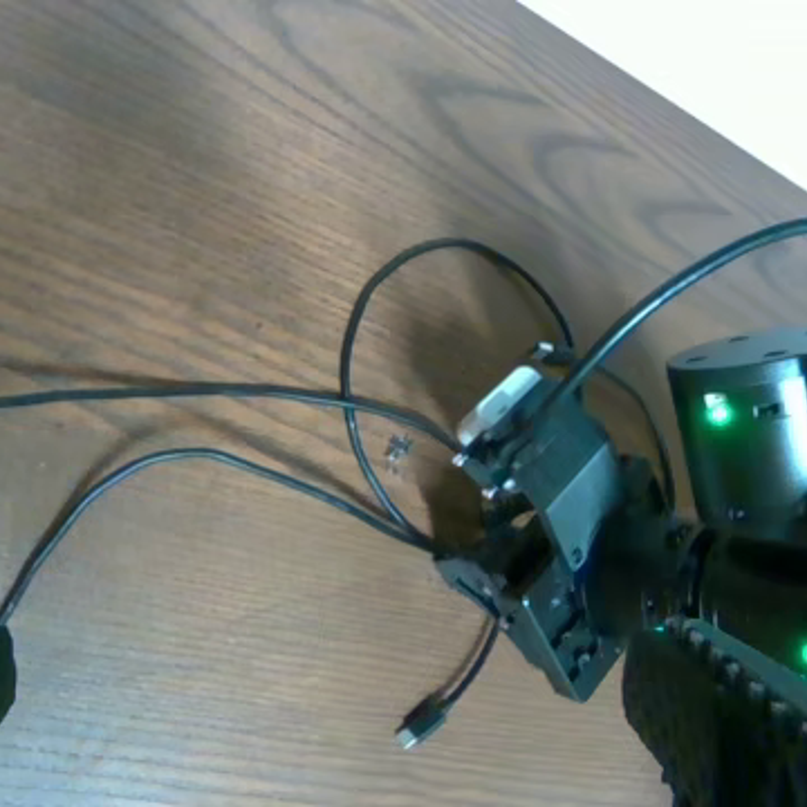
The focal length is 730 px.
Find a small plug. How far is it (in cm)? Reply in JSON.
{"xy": [424, 718], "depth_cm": 38.7}
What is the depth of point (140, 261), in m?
0.347
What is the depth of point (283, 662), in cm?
35.6
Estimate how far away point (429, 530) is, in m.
0.405
